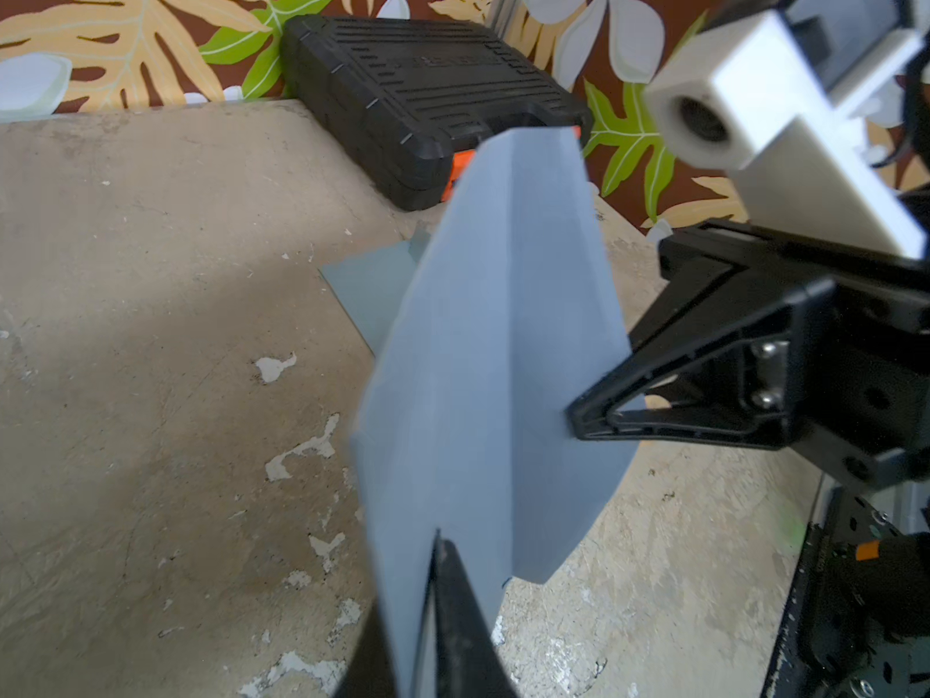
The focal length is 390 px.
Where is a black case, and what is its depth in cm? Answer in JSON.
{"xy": [414, 91], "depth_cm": 44.3}
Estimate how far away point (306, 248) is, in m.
0.373
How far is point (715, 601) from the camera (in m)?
0.300
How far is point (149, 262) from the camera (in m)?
0.316
